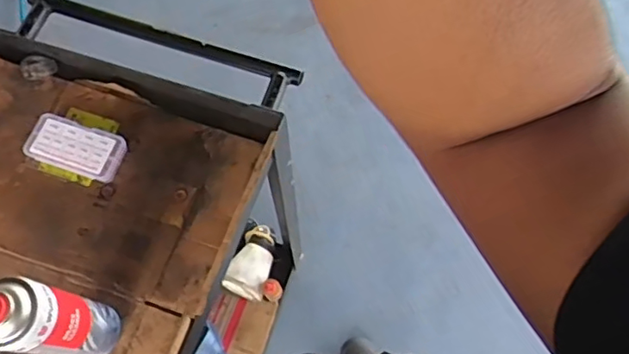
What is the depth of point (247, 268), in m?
1.347
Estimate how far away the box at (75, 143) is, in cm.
76.0
